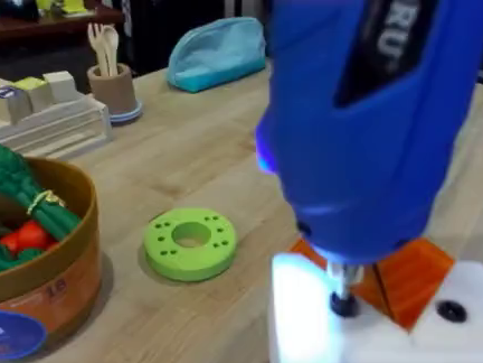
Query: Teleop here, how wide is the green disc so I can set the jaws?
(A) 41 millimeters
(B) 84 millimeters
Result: B
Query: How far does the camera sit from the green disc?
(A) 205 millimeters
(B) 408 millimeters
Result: B
